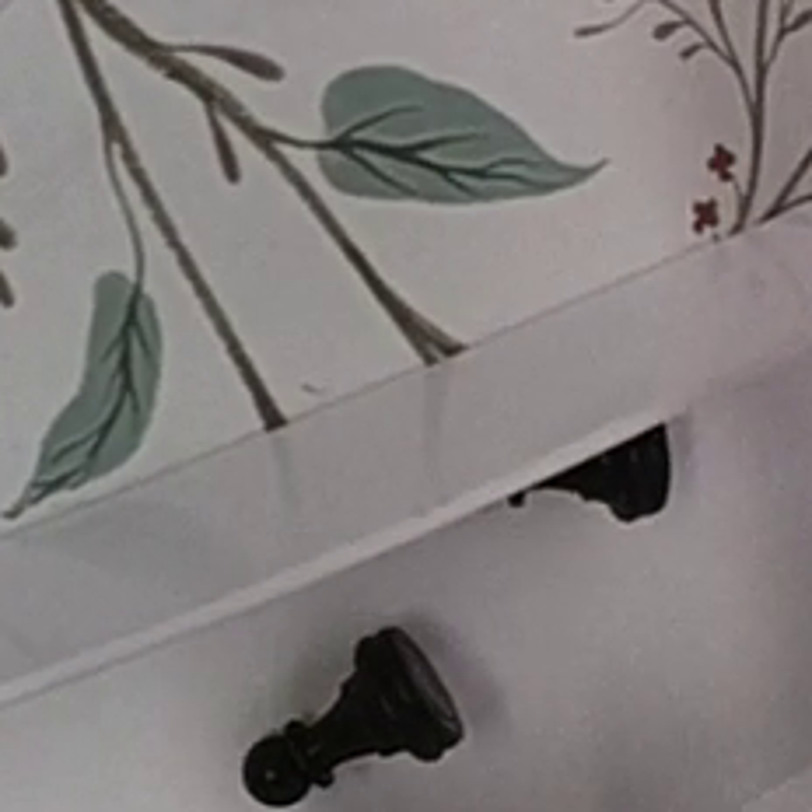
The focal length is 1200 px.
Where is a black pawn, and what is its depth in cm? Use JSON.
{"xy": [355, 722], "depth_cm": 12.9}
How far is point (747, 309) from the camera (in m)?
0.126
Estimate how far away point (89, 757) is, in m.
0.127
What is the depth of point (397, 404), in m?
0.125
